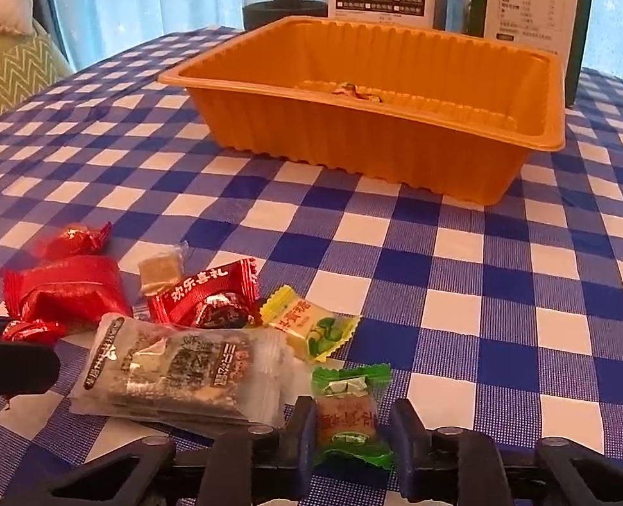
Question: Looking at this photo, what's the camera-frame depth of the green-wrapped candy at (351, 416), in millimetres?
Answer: about 159 millimetres

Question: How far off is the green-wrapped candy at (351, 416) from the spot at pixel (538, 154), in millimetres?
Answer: about 288 millimetres

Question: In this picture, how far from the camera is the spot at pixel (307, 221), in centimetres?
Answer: about 27.9 centimetres

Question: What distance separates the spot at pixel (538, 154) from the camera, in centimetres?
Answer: about 34.9 centimetres

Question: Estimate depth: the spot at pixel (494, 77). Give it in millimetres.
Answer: about 388 millimetres

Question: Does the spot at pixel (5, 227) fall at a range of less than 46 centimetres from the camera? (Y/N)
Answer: Y

